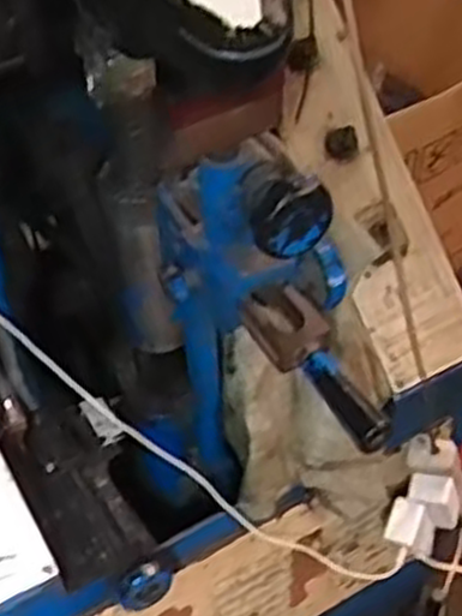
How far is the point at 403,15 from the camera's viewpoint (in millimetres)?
1528

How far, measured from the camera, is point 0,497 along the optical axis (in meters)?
0.83

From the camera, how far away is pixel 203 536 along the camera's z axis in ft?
3.08

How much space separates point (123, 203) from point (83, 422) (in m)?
0.28

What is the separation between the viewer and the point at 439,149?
4.194 ft

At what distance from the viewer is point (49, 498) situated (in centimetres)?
95.0

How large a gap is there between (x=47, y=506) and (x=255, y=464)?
0.736 ft

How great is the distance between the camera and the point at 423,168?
130.0 cm

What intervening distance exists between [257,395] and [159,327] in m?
0.12

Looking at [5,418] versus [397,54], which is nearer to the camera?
[5,418]

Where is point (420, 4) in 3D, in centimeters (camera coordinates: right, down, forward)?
(29.3, -46.2, 148.6)

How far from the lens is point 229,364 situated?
2.972 ft

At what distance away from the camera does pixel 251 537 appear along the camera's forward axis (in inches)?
38.15

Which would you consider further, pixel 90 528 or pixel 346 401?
pixel 90 528

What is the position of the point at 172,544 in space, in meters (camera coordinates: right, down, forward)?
(-0.061, 0.243, 0.914)

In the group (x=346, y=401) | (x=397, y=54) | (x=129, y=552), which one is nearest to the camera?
(x=346, y=401)

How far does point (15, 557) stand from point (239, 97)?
1.606 ft

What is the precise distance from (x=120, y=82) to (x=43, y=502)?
1.464 feet

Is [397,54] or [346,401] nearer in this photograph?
[346,401]

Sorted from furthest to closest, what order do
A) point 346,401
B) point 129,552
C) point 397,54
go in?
1. point 397,54
2. point 129,552
3. point 346,401

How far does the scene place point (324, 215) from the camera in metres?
0.61

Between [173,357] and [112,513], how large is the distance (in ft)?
0.57

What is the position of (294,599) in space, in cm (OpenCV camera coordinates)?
(8.4, 38.5, 116.6)
